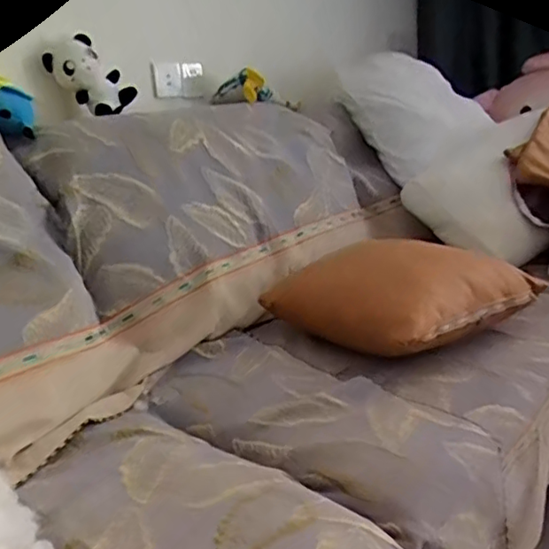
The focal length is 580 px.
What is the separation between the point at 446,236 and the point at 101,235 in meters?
1.039

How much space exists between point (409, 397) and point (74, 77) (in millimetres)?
1076

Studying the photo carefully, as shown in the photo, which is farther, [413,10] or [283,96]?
[413,10]

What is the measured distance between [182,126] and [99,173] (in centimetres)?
29.2

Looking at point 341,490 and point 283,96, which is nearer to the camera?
point 341,490

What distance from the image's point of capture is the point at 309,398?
103.8 cm

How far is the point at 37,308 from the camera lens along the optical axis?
1.054 m

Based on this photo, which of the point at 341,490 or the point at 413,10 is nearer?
the point at 341,490

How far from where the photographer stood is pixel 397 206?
73.69 inches

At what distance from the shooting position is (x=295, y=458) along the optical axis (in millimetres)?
892

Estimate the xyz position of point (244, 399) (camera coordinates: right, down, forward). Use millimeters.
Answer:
(-56, 235, 1090)

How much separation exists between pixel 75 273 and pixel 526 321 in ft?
3.027

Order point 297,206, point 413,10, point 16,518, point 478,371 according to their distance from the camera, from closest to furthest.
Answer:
point 16,518 < point 478,371 < point 297,206 < point 413,10

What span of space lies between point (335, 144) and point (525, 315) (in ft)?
2.725

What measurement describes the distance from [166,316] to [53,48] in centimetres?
71.2

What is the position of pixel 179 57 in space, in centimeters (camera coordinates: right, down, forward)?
(-30.4, -69.3, 185.5)

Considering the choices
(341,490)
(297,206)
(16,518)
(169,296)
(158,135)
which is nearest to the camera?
(16,518)

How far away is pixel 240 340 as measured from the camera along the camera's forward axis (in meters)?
1.327

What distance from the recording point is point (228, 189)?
4.727ft

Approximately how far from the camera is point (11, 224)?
1.062 meters

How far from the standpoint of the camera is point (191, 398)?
108.8 cm

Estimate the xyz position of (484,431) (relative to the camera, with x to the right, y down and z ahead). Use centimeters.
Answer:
(33.8, 25.2, 93.4)

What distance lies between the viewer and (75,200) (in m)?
1.186
